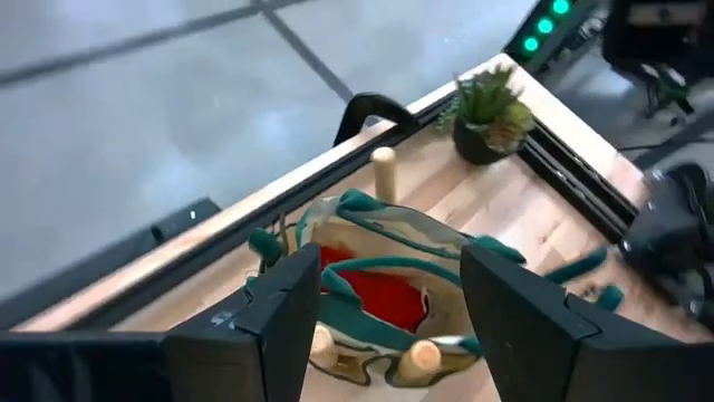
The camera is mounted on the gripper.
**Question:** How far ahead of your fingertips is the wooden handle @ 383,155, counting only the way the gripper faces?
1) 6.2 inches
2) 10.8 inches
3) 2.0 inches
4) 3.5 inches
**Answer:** 1) 6.2 inches

